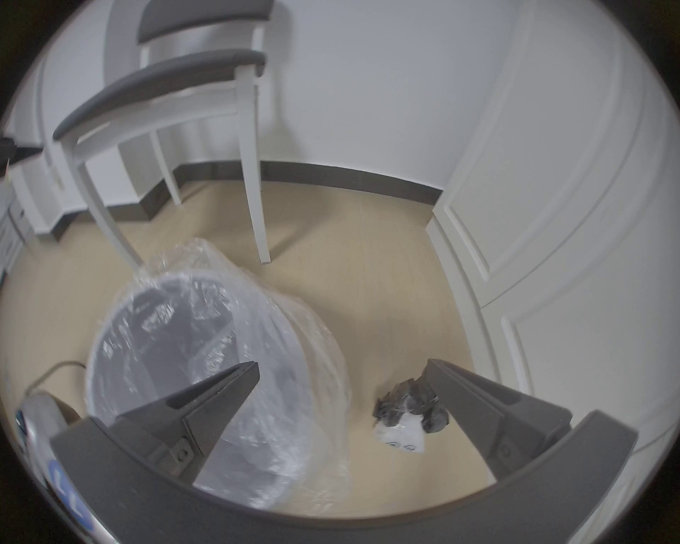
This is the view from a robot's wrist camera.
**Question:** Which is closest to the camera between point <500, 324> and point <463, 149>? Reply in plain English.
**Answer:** Of point <500, 324> and point <463, 149>, the one in front from the camera's view is point <500, 324>.

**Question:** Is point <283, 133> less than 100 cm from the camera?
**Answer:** yep

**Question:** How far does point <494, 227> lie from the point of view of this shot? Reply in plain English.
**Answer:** The camera sees point <494, 227> at a depth of 36 cm.

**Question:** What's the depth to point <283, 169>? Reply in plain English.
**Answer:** Point <283, 169> appears at a camera distance of 67 cm.

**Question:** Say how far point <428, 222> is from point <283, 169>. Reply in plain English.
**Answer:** The distance separating point <428, 222> and point <283, 169> is roughly 65 cm.

